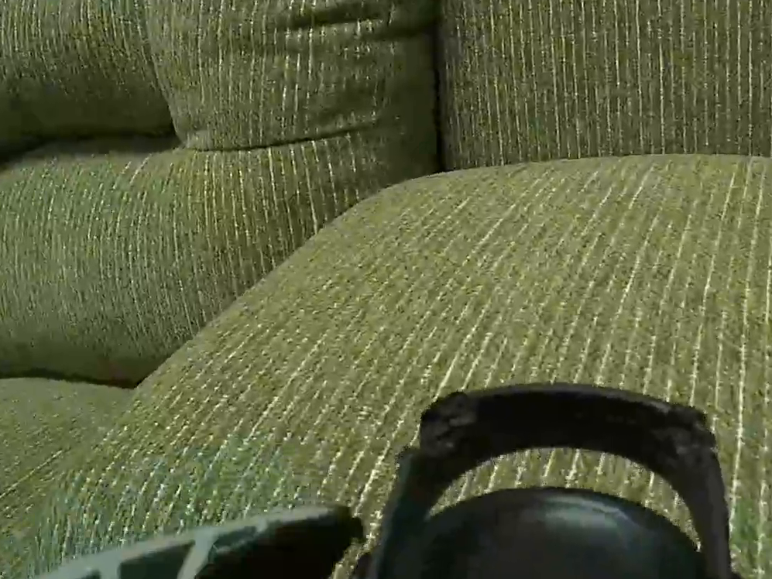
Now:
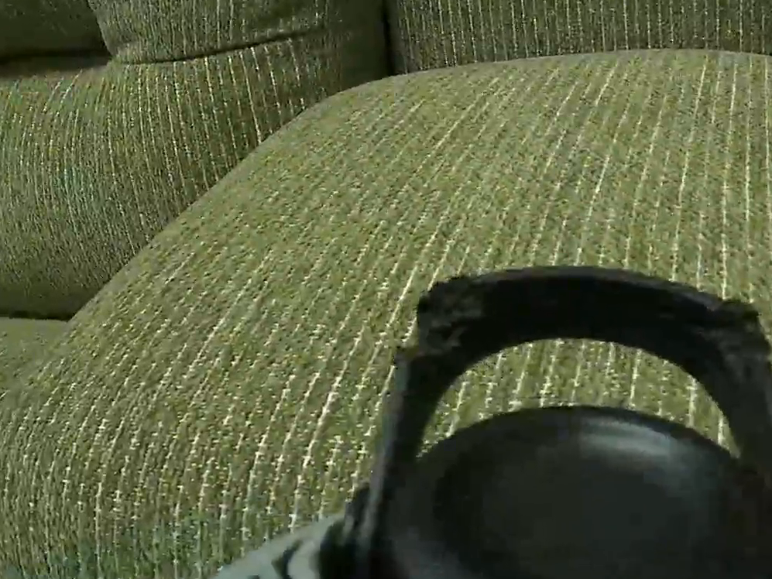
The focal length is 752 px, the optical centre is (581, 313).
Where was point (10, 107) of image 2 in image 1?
[81, 184]
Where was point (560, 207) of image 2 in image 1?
[592, 305]
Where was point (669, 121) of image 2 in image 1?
[697, 225]
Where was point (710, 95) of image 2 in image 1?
[737, 201]
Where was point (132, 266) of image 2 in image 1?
[193, 343]
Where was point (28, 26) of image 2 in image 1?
[103, 109]
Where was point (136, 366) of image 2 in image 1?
[195, 437]
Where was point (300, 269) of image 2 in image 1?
[350, 354]
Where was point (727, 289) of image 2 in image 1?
[745, 387]
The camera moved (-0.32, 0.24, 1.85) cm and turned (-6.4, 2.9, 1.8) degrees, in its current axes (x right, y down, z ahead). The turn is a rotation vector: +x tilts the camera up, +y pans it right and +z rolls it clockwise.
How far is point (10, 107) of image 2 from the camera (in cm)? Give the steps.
In image 1: (81, 184)
Lens distortion: too large to triangulate
Depth by eye ≈ 50.2 cm
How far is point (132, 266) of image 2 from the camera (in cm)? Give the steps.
In image 1: (193, 343)
Lens distortion: too large to triangulate
Depth by eye ≈ 29.7 cm
